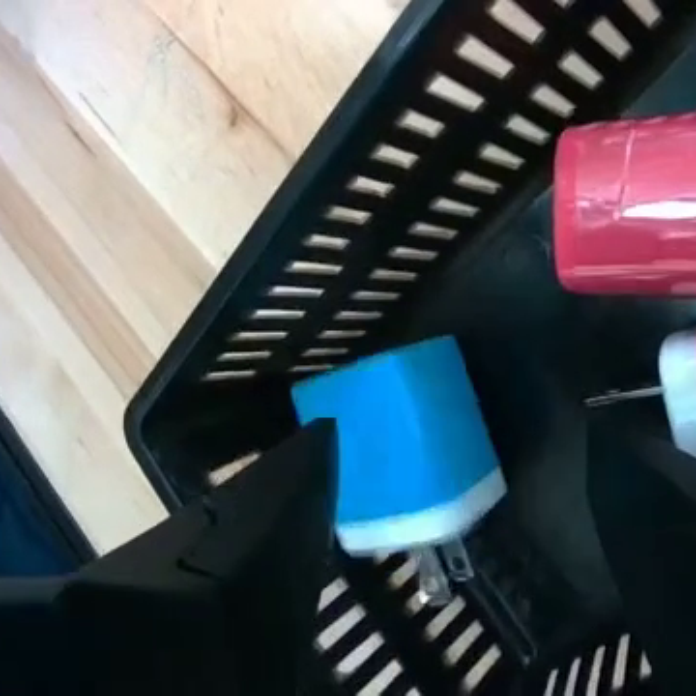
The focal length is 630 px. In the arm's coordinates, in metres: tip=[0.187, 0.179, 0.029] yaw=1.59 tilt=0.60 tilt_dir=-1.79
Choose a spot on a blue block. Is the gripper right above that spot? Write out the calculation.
Blue block: at (395, 449)
Where the gripper would land: (565, 391)
Gap right in the image ≈ -0.023 m
Gap up in the image ≈ -0.009 m
Image right, in the arm's axes = (cos(yaw), sin(yaw)) = (cos(1.59), sin(1.59)) = (-0.019, 1.000)
Image up, in the arm's axes = (-sin(yaw), cos(yaw)) = (-1.000, -0.019)
Move = gap right · image right + gap up · image up = -0.023 · (-0.019, 1.000) + (-0.009) · (-1.000, -0.019) = (0.009, -0.023) m
Target = tip + move = (0.187, 0.179) + (0.009, -0.023) = (0.196, 0.156) m
Distance to move = √(0.009² + (-0.023)²) = 0.025 m
Lined up (within 0.02 m)? 0.025 ≥ 0.02, so no
